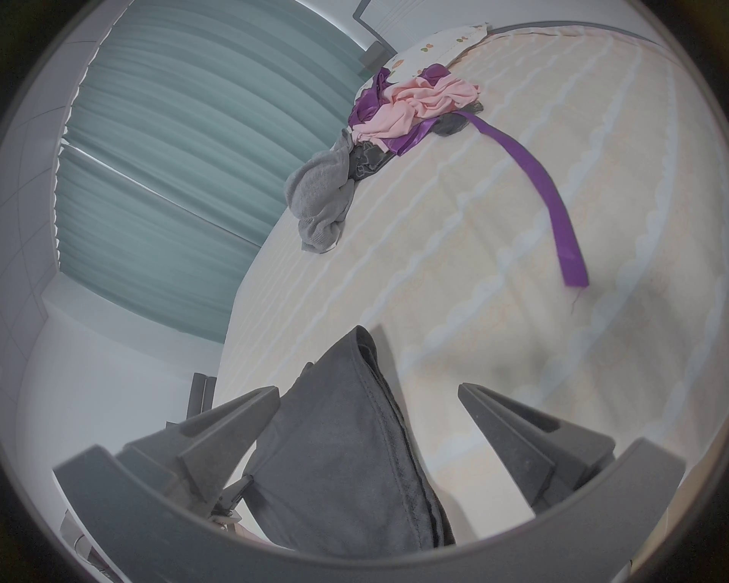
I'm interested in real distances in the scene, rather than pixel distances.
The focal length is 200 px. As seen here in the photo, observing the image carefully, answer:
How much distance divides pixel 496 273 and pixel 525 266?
23 millimetres

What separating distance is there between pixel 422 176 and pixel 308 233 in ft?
0.681

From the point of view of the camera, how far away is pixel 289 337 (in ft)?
1.147

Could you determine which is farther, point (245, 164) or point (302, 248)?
point (245, 164)

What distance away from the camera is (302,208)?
34.4 cm

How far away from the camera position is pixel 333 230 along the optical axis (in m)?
0.357

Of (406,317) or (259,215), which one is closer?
(406,317)

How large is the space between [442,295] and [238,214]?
1.705 m

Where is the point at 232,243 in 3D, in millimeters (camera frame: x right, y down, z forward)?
(-1132, -412, 1475)

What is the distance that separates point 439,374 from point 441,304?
0.183ft

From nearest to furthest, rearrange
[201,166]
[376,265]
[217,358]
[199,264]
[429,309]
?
[429,309], [376,265], [201,166], [199,264], [217,358]

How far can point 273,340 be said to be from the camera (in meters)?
0.406

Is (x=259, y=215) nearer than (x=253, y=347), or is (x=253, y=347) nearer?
(x=253, y=347)

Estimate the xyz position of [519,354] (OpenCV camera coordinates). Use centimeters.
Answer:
(9.8, 4.0, 10.1)

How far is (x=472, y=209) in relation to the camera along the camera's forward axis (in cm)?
16.6

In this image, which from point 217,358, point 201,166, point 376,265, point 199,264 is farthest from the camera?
point 217,358

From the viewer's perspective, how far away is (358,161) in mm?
379

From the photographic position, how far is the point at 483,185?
0.165m

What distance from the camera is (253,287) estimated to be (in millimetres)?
855

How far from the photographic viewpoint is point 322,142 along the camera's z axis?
3.928 ft

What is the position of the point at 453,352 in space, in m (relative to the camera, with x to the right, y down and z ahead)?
(0.066, 0.045, 0.136)

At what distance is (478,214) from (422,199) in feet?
0.282

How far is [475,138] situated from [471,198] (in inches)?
4.45
